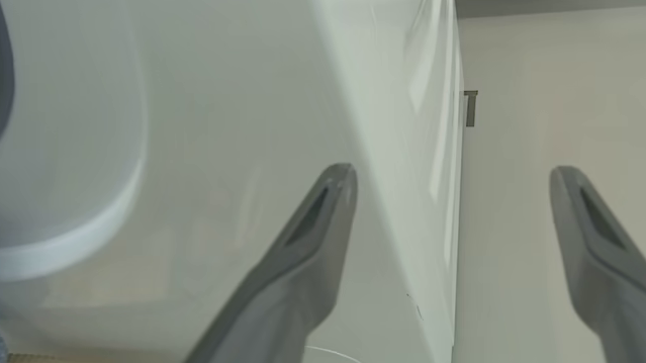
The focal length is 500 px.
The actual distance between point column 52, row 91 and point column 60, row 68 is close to 2 cm.
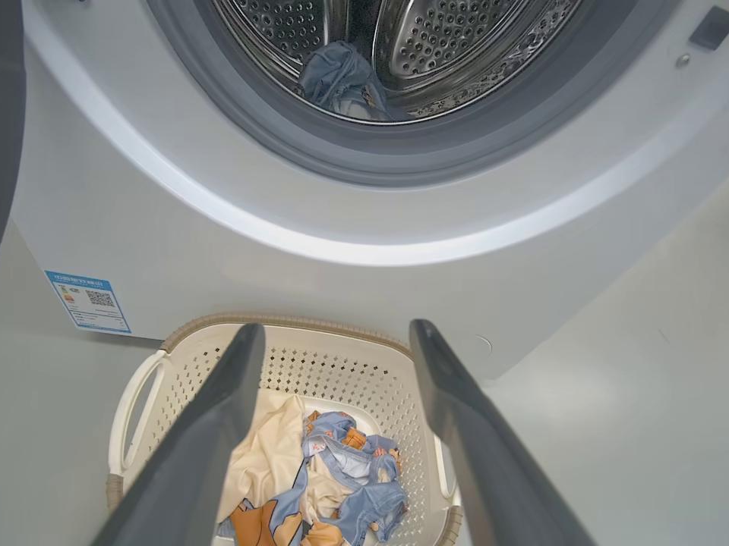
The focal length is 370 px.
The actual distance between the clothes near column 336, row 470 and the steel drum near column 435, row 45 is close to 57 cm.
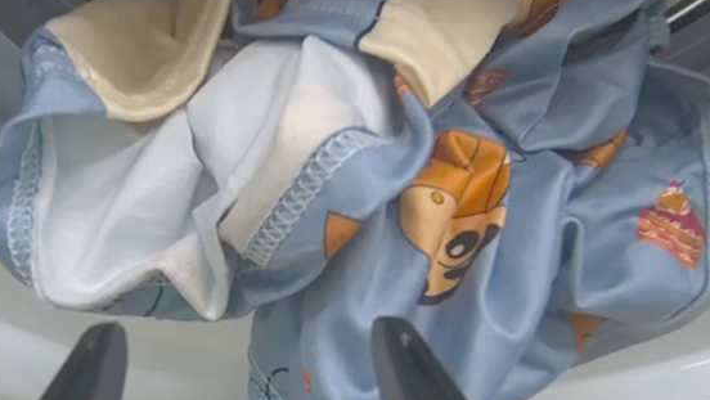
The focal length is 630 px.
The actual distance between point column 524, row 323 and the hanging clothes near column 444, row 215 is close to 3 cm.
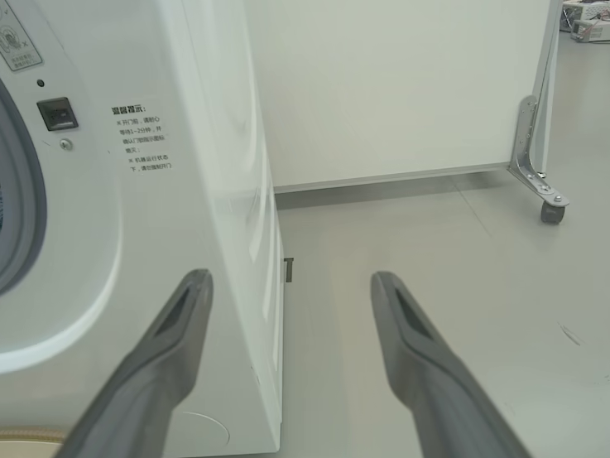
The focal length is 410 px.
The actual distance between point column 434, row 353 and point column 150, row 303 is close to 32 cm.
